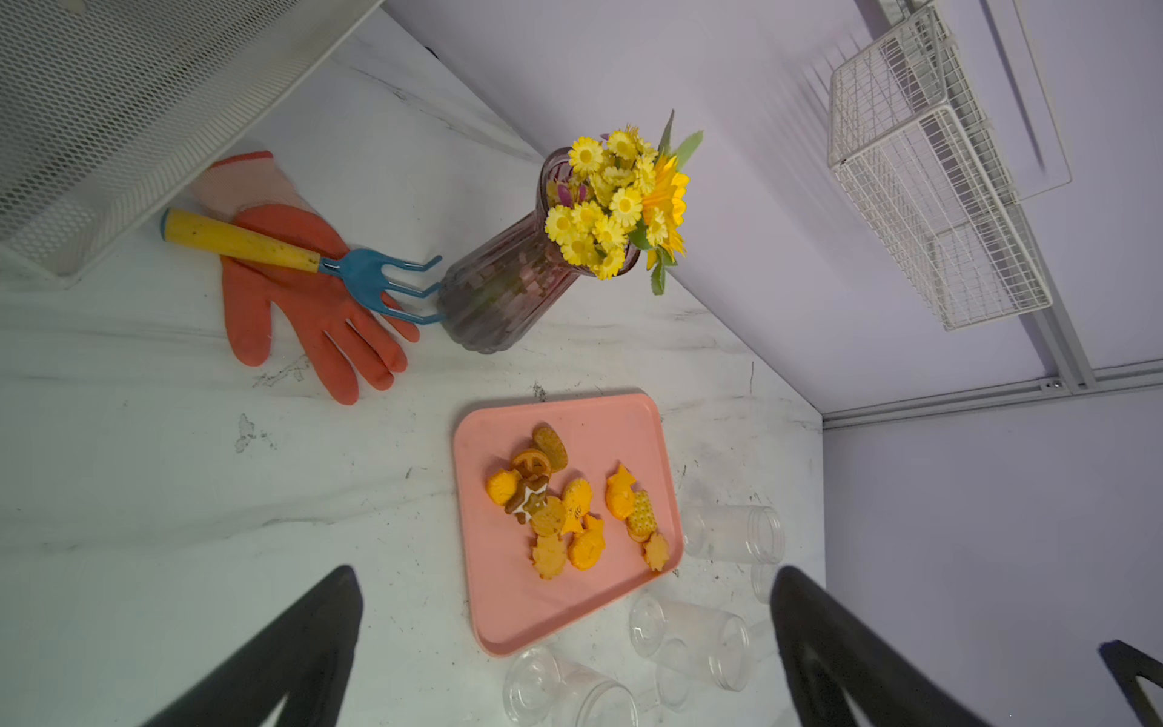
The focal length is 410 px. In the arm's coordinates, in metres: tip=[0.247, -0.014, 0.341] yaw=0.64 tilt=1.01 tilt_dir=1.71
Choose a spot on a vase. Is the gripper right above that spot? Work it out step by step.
Vase: at (506, 281)
Going straight down, the gripper lands at: (335, 545)
Gap right in the picture ≈ 0.075 m
Gap up in the picture ≈ 0.198 m
Picture right, in the arm's axes = (cos(yaw), sin(yaw)) = (cos(0.64), sin(0.64)) = (0.802, 0.597)
Picture up, in the arm's axes = (-sin(yaw), cos(yaw)) = (-0.597, 0.802)
Move = gap right × picture right + gap up × picture up = 0.075 × (0.802, 0.597) + 0.198 × (-0.597, 0.802) = (-0.058, 0.204) m
Target = tip + move = (0.247, -0.014) + (-0.058, 0.204) = (0.189, 0.190) m
Length of the move = √((-0.058)² + 0.204²) = 0.212 m
Lined up (within 0.02 m)? 0.212 ≥ 0.02, so no
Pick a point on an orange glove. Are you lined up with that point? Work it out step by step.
Orange glove: at (244, 190)
Going straight down, the gripper lands at: (335, 545)
Gap right in the picture ≈ -0.122 m
Gap up in the picture ≈ 0.264 m
Picture right, in the arm's axes = (cos(yaw), sin(yaw)) = (cos(0.64), sin(0.64)) = (0.802, 0.597)
Picture up, in the arm's axes = (-sin(yaw), cos(yaw)) = (-0.597, 0.802)
Move = gap right × picture right + gap up × picture up = -0.122 × (0.802, 0.597) + 0.264 × (-0.597, 0.802) = (-0.255, 0.139) m
Target = tip + move = (0.247, -0.014) + (-0.255, 0.139) = (-0.008, 0.125) m
Length of the move = √((-0.255)² + 0.139²) = 0.290 m
Lined up (within 0.02 m)? 0.290 ≥ 0.02, so no
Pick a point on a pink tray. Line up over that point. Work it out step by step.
Pink tray: at (523, 607)
Going straight down, the gripper lands at: (335, 545)
Gap right in the picture ≈ 0.179 m
Gap up in the picture ≈ -0.059 m
Picture right, in the arm's axes = (cos(yaw), sin(yaw)) = (cos(0.64), sin(0.64)) = (0.802, 0.597)
Picture up, in the arm's axes = (-sin(yaw), cos(yaw)) = (-0.597, 0.802)
Move = gap right × picture right + gap up × picture up = 0.179 × (0.802, 0.597) + (-0.059) × (-0.597, 0.802) = (0.179, 0.060) m
Target = tip + move = (0.247, -0.014) + (0.179, 0.060) = (0.426, 0.046) m
Length of the move = √(0.179² + 0.060²) = 0.189 m
Lined up already (within 0.02 m)? 0.189 ≥ 0.02, so no
